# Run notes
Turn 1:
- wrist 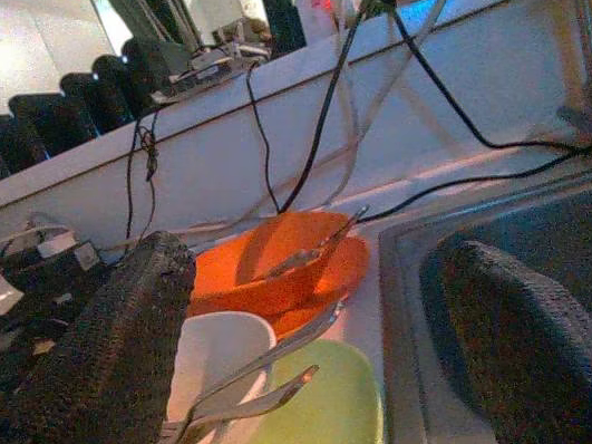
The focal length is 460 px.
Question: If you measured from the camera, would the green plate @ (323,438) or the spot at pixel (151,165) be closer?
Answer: green plate @ (323,438)

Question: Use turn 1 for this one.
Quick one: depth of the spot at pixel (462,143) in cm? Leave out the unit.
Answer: 56.2

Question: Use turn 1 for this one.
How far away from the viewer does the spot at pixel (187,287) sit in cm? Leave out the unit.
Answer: 9.5

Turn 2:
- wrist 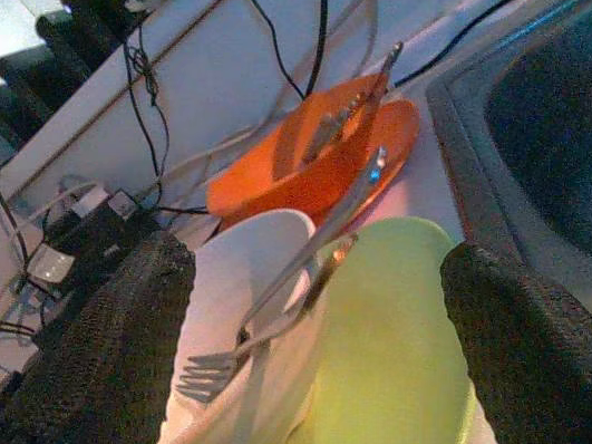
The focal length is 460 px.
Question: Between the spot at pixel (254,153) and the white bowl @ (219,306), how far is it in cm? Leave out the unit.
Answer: 24.3

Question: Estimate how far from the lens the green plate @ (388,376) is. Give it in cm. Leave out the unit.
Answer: 18.8

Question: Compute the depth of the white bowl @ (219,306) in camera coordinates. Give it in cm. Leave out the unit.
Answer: 24.7

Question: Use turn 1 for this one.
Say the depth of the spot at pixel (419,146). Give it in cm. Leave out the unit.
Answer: 57.4

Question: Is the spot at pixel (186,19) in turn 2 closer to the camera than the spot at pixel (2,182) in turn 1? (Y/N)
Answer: Y

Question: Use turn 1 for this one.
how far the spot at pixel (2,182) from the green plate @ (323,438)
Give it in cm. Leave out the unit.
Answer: 66.3

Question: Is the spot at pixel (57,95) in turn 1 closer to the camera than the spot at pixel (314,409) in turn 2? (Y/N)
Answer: N

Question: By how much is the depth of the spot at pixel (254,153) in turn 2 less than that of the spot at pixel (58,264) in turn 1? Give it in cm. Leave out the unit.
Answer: 14.4

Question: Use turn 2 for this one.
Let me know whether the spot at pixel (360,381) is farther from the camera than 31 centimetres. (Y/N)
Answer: N

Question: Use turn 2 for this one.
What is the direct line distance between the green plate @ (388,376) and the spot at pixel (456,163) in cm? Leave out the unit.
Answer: 17.6

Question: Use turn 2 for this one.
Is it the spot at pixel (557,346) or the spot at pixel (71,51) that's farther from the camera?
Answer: spot at pixel (71,51)

